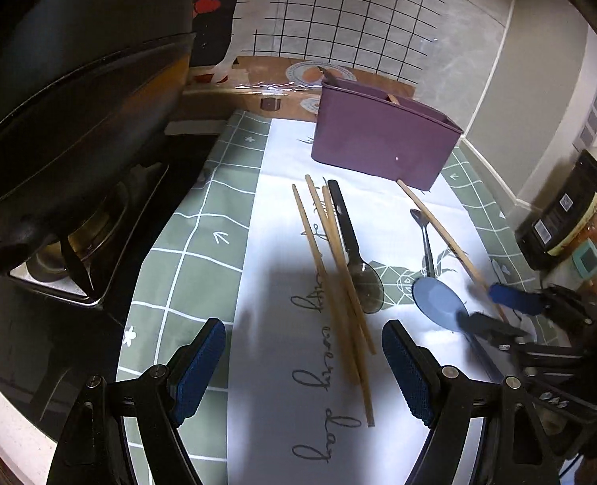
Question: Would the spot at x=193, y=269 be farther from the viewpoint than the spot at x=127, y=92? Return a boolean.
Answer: true

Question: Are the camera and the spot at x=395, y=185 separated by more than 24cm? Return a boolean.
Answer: true

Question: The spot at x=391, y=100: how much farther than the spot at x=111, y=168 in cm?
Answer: Depth difference is 16.0cm.

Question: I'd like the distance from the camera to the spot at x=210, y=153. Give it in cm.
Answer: Close to 27.9cm.

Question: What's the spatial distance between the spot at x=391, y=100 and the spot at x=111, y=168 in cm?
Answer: I'd say 32.1cm.

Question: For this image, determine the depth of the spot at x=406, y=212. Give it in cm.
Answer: 27.5cm or so.

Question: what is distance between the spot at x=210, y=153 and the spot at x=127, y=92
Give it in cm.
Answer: 19.3cm or so.

